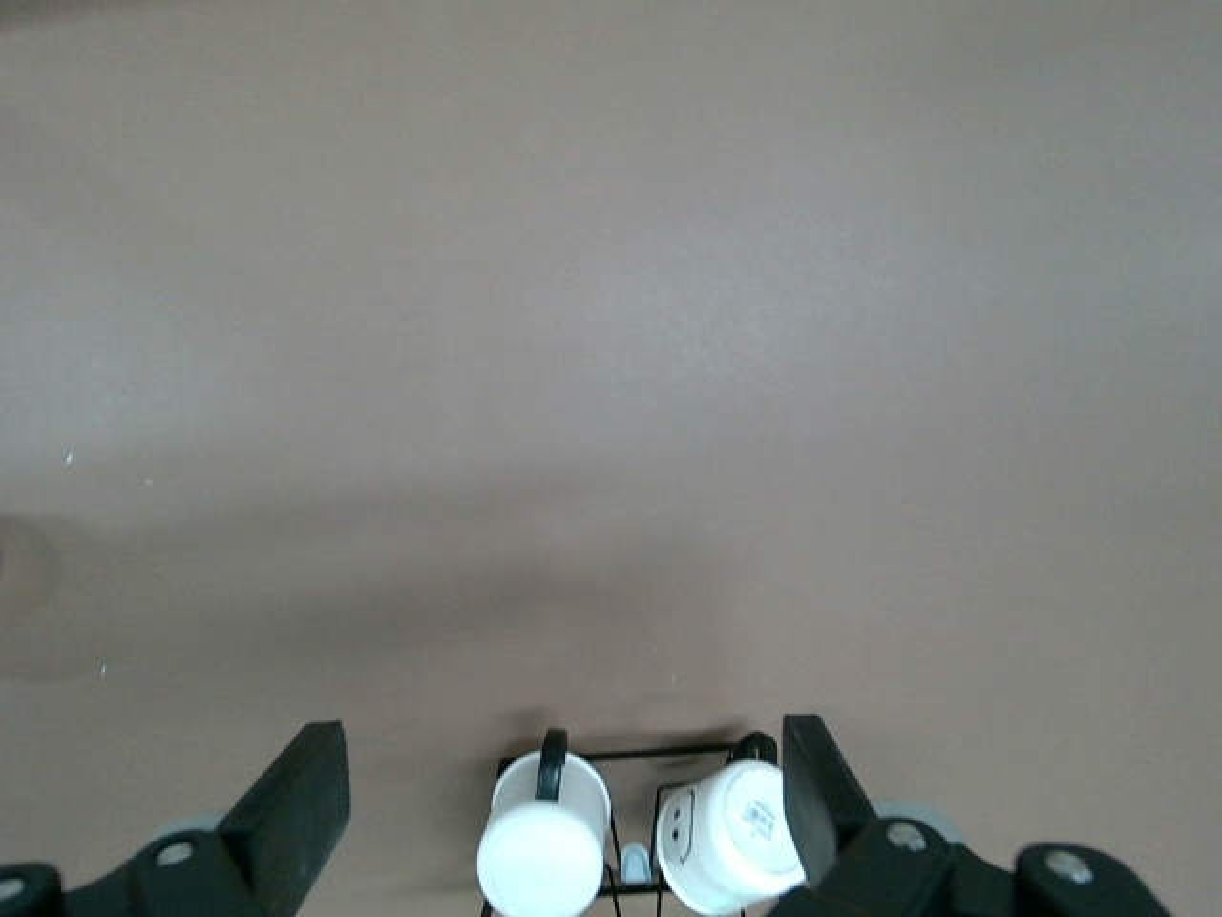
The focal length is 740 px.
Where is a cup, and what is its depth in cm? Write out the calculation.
Position in the image: (541, 860)
Opposite edges: (489, 818), (605, 831)
Span in the image = √((605 - 489)² + (831 - 818)²) = 117 px
Real span ≈ 8.2 cm
Depth = focal length · real span / span in the image = 740 · 8.2 / 117 = 51.9 cm
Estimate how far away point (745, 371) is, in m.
0.610
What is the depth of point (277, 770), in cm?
12.7
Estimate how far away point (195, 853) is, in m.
0.104
